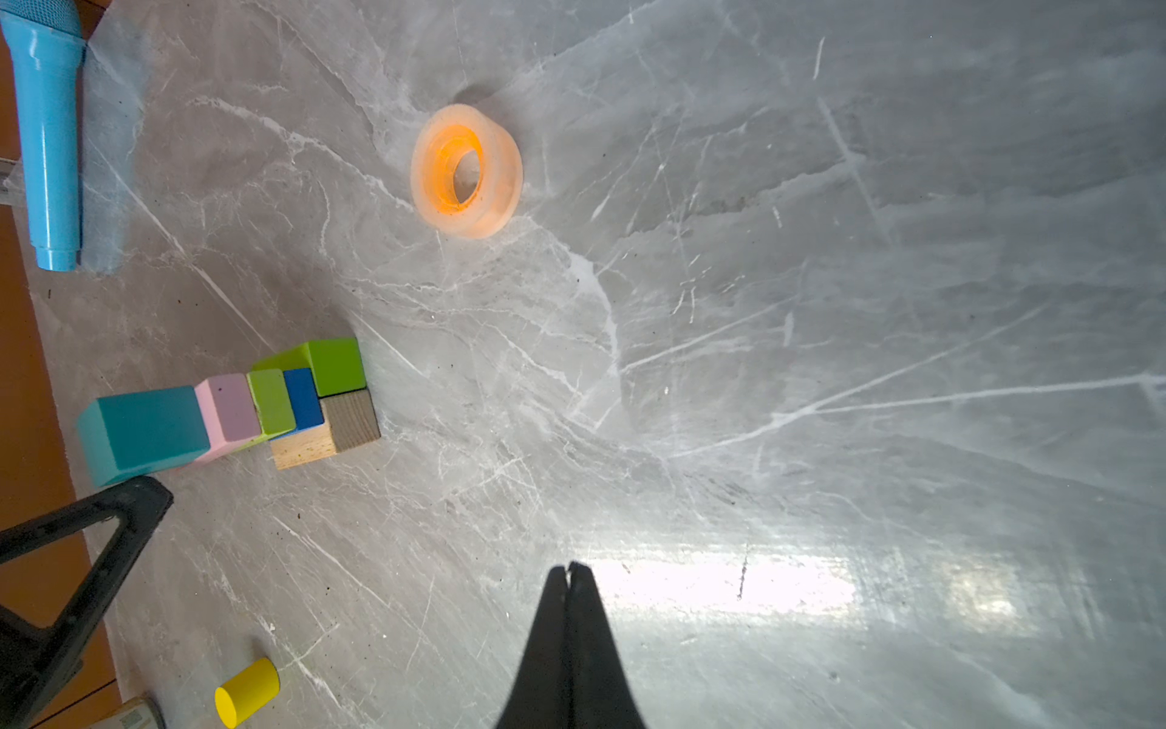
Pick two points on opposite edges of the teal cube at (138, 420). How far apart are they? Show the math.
Physical size: about 3.2 cm
Opposite edges: (131, 393), (153, 471)
Size in the image = sqrt((153 - 131)^2 + (471 - 393)^2) = 81 px
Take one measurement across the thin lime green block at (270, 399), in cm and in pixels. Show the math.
Physical size: about 3.2 cm
Opposite edges: (270, 368), (271, 438)
Size in the image = sqrt((271 - 270)^2 + (438 - 368)^2) = 70 px
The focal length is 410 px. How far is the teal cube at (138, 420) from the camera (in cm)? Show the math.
Distance = focal length * physical size / size in the image = 410 * 3.2 / 81 = 16.2 cm
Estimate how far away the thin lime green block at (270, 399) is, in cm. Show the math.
Distance = focal length * physical size / size in the image = 410 * 3.2 / 70 = 18.7 cm
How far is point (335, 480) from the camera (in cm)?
27.0
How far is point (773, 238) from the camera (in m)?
0.15
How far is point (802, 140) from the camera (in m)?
0.14
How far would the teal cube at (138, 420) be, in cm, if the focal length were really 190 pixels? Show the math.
Distance = focal length * physical size / size in the image = 190 * 3.2 / 81 = 7.5 cm
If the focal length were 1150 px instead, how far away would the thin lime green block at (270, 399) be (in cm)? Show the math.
Distance = focal length * physical size / size in the image = 1150 * 3.2 / 70 = 52.6 cm
